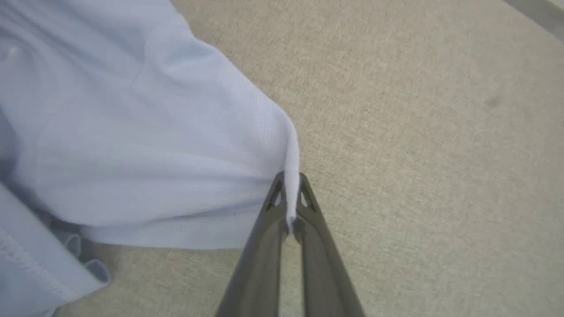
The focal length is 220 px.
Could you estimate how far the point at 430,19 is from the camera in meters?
0.174

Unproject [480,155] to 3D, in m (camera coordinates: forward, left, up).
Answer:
(0.161, -0.153, 0.001)

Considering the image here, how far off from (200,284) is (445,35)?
25.7cm

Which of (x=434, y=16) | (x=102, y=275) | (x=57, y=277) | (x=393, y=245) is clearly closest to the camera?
(x=57, y=277)

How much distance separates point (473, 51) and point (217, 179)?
0.230 metres

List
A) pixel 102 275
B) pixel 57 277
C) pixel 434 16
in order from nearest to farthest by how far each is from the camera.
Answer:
pixel 57 277
pixel 102 275
pixel 434 16

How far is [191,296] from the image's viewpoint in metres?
0.123

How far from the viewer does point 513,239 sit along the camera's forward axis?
0.509ft

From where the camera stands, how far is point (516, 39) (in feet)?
0.619

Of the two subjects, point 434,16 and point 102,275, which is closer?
point 102,275

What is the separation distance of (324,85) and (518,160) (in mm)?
171

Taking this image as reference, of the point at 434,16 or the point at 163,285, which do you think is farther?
the point at 434,16

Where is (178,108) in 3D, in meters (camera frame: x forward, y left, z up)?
(0.127, 0.060, 0.028)

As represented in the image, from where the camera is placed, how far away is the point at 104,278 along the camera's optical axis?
11.6cm

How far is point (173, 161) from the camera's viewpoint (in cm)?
12.6

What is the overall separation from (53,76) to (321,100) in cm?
16.6

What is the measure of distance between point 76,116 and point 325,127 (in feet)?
0.493

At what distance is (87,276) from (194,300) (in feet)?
0.183

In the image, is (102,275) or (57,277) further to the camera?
(102,275)

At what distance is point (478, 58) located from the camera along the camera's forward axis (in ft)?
0.577

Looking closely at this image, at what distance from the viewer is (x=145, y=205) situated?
0.123 metres

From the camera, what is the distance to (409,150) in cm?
15.2

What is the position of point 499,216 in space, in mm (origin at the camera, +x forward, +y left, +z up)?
(156, -164, -45)
